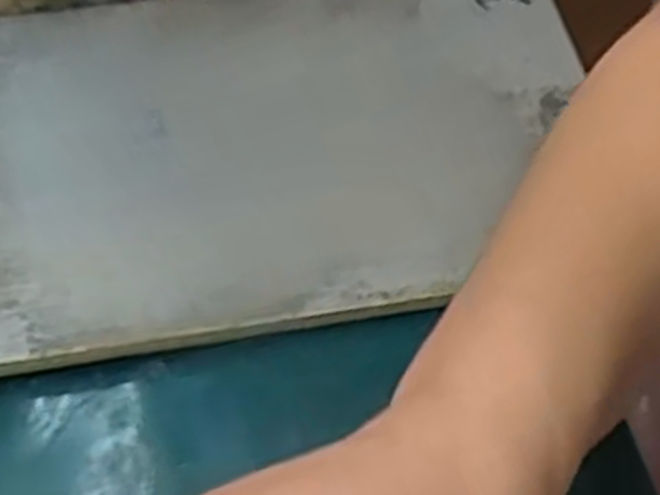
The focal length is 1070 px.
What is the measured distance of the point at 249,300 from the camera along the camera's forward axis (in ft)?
1.344

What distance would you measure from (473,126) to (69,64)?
0.585ft

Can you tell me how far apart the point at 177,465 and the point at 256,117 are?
0.555 ft

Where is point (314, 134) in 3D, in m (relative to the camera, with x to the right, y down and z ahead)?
(-0.006, -0.049, 0.474)

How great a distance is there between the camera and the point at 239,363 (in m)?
0.406

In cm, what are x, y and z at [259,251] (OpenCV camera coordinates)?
(-2.7, 0.2, 42.7)

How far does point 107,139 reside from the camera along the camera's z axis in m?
0.468

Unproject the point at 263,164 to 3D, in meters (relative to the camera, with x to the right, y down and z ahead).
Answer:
(-0.027, -0.035, 0.461)

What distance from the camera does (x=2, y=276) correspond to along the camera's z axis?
0.425m

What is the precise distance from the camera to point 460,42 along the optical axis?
50.4 cm

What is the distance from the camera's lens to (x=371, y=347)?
404mm

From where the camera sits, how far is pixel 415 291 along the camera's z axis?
41.1 cm

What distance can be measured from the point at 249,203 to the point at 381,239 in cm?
5.7

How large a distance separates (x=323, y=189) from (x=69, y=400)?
13.0 cm

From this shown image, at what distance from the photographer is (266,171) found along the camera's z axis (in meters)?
0.457

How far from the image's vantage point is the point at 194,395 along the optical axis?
0.398 m
